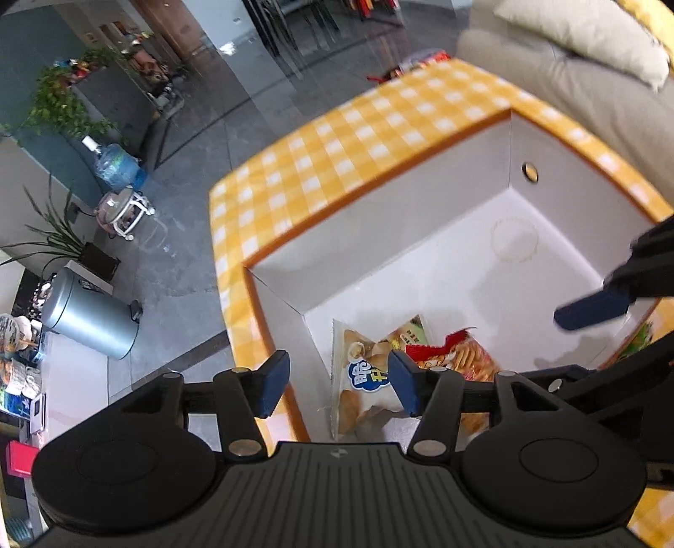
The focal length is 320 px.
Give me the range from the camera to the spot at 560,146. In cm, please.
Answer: I'd say 19.9 cm.
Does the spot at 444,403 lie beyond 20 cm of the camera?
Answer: No
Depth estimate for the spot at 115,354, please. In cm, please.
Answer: Close to 101.8 cm.
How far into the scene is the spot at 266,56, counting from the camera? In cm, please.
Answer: Somewhere near 221.8 cm.
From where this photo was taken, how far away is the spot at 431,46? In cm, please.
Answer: It's roughly 136.1 cm from the lens.
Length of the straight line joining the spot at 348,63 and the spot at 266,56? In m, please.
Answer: Roughly 1.206 m.
